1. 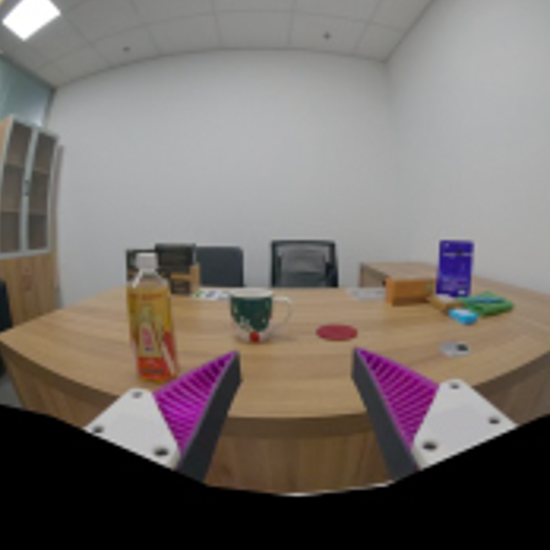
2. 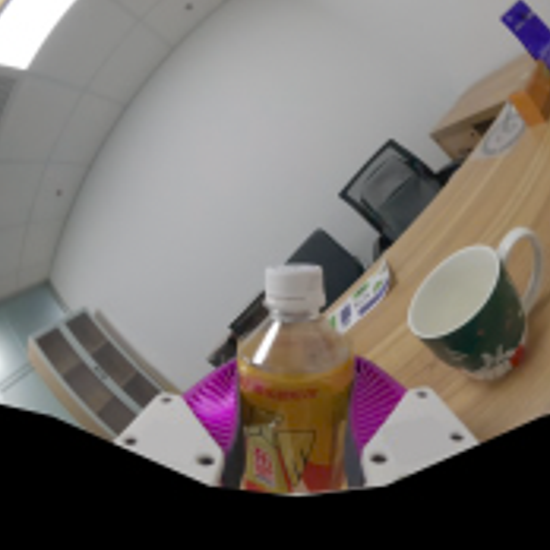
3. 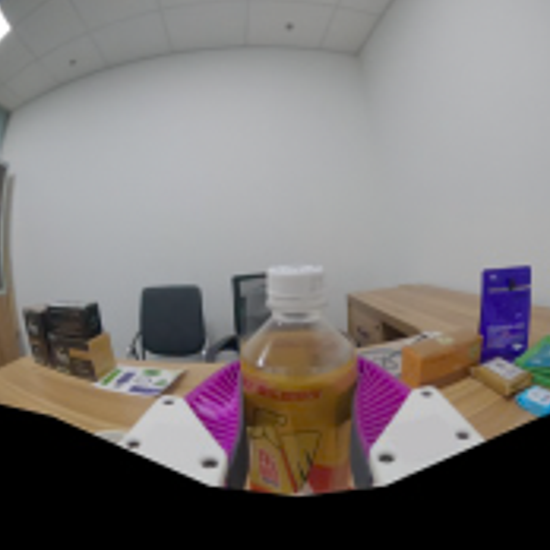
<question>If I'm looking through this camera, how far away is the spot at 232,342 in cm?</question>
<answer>roughly 129.2 cm</answer>
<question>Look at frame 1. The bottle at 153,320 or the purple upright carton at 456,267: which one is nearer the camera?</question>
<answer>the bottle</answer>
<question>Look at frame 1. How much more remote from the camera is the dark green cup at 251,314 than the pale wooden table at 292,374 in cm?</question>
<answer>roughly 11.3 cm</answer>
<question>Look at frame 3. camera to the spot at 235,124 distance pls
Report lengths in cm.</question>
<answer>roughly 156.8 cm</answer>
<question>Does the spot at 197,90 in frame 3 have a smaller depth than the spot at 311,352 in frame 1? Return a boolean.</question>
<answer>false</answer>
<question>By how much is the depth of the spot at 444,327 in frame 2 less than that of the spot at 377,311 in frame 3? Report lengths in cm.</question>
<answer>84.6 cm</answer>
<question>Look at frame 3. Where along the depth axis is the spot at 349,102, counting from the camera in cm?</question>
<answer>roughly 163.5 cm</answer>
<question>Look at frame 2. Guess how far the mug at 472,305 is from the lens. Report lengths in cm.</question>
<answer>roughly 18.2 cm</answer>
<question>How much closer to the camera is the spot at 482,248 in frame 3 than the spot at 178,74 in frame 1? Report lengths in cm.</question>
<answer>83.7 cm</answer>
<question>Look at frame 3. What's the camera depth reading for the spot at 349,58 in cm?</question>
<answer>roughly 159.9 cm</answer>
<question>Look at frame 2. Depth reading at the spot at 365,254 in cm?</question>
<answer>roughly 165.0 cm</answer>
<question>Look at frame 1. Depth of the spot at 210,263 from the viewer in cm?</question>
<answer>roughly 185.8 cm</answer>
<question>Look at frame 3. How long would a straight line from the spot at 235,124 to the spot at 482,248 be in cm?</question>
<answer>roughly 156.3 cm</answer>
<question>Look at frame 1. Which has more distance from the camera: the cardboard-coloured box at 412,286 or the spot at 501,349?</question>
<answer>the cardboard-coloured box at 412,286</answer>
